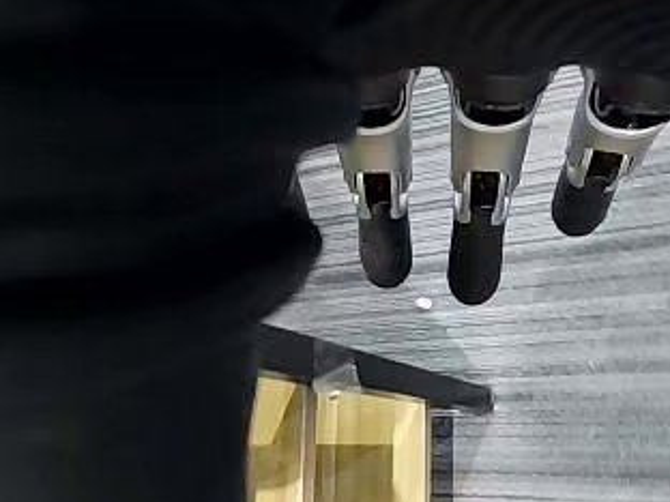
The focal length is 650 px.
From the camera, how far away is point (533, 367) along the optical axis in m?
0.58

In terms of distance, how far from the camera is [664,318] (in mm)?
534

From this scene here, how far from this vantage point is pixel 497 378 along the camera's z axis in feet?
1.98

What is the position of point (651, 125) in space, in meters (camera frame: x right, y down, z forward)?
(0.060, -0.024, 0.119)

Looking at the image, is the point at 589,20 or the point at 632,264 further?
the point at 632,264

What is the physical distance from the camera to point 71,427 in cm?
5.1

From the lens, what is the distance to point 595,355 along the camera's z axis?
1.830 ft

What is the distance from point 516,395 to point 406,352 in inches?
4.92

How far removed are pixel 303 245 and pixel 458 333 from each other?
0.59 meters

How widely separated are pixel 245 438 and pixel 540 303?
572 mm

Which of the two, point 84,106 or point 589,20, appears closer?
point 84,106

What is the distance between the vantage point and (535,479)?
1.840 ft

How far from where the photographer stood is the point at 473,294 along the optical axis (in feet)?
0.61

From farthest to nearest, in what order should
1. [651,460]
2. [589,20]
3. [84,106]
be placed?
[651,460], [589,20], [84,106]

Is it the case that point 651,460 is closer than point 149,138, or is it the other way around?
point 149,138

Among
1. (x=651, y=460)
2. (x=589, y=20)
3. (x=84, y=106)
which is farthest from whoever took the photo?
(x=651, y=460)

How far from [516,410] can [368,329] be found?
0.603ft

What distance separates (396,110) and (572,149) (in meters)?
0.05

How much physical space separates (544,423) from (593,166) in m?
0.49

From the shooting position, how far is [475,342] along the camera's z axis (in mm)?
623

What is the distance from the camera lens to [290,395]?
36.4 centimetres

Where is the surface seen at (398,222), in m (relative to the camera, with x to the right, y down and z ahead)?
(0.015, -0.007, 0.155)

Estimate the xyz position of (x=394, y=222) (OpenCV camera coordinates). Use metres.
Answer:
(0.014, -0.007, 0.154)
